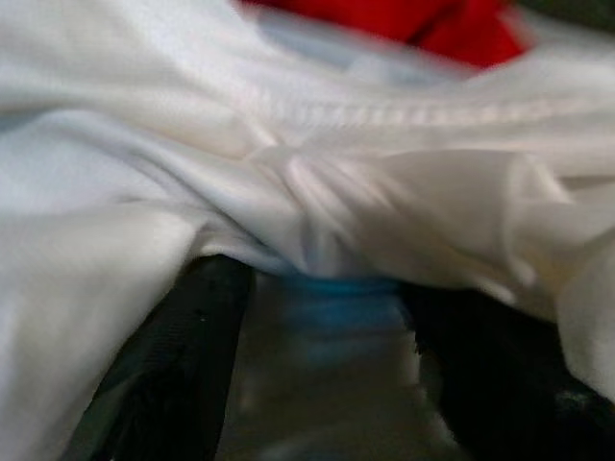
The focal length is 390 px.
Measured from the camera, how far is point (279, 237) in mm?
82

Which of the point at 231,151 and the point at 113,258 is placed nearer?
the point at 113,258

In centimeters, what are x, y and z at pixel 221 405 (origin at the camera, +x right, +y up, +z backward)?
(-1.6, -3.3, -7.1)

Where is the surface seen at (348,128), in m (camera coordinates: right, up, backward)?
(0.010, 0.025, -0.097)

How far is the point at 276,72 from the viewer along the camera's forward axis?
4.25 inches

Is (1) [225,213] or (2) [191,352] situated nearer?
(2) [191,352]

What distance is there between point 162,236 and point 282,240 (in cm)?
2.4

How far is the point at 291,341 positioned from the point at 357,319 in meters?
0.02

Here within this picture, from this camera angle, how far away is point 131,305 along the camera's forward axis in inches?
2.72

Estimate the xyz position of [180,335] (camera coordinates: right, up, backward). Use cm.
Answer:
(-2.0, -1.8, -6.2)

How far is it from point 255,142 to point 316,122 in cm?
1.7

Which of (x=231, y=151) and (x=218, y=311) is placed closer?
(x=218, y=311)

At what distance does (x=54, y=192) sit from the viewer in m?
0.08

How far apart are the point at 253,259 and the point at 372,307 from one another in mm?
29

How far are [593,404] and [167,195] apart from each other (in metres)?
0.08

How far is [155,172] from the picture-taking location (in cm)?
8.5

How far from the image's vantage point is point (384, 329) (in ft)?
0.28

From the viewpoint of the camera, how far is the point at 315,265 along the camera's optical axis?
0.280 feet

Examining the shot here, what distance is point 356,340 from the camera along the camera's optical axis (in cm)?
8.9

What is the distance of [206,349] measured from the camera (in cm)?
6.5

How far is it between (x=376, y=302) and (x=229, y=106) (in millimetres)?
59
